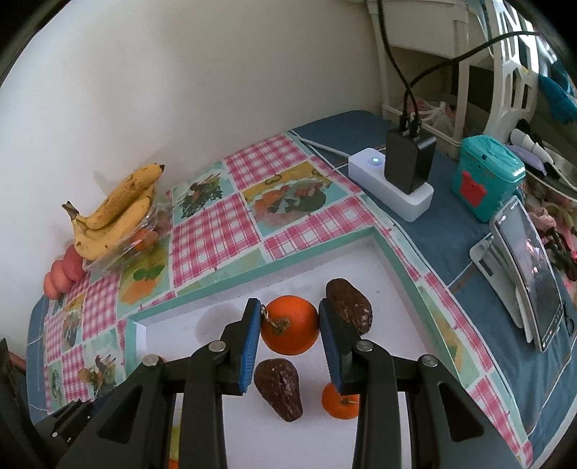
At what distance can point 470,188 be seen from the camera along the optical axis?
19.9 centimetres

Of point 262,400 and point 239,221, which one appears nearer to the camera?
point 262,400

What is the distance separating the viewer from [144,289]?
0.856ft

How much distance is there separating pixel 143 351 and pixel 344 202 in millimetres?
305

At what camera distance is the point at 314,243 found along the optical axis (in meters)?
0.235

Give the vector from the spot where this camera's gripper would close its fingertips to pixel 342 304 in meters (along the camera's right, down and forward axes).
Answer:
(0.042, 0.008, 0.037)

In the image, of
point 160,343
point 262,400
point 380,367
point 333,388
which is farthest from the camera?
point 160,343

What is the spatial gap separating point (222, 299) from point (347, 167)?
0.250 m

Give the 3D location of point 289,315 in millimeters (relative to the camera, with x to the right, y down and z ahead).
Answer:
(1, 36, 115)

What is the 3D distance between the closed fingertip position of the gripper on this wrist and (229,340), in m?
0.052

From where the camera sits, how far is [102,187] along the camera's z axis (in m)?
0.329

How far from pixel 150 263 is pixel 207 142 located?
249mm

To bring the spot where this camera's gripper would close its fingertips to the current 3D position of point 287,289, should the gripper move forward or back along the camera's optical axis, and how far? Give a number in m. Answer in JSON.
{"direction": "forward", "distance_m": 0.086}

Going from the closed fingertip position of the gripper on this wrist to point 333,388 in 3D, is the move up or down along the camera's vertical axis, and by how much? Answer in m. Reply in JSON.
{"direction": "down", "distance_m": 0.064}

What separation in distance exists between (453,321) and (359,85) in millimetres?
494

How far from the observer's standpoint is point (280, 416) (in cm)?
13.8

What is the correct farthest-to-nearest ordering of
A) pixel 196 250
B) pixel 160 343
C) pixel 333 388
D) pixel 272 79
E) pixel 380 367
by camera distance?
pixel 272 79 > pixel 196 250 > pixel 160 343 > pixel 333 388 > pixel 380 367

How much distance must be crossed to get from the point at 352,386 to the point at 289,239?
0.192 metres

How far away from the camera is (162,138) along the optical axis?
0.332 metres

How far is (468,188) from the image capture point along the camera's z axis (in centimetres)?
20.2

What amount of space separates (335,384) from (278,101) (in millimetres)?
453

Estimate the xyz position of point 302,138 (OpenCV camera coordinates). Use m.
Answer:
(0.026, -0.200, 0.370)

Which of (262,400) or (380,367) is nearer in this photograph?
(380,367)

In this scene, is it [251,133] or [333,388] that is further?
[251,133]

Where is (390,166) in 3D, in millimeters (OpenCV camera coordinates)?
(114, -91, 214)

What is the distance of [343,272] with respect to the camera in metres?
0.211

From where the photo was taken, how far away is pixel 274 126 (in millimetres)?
401
